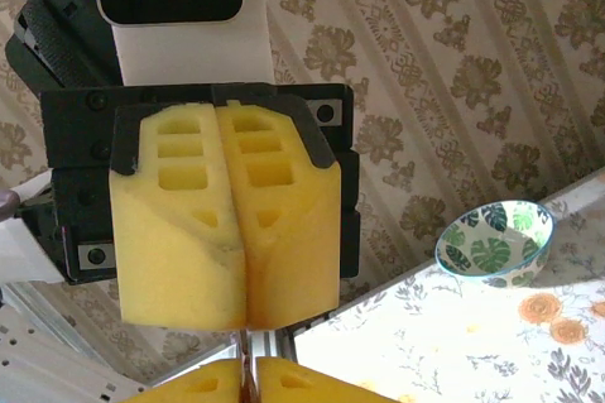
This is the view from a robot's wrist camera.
(1) Check whether the width of the patterned bowl at x=495, y=245 is under 0.075 m.
a. Yes
b. No
Solution: b. No
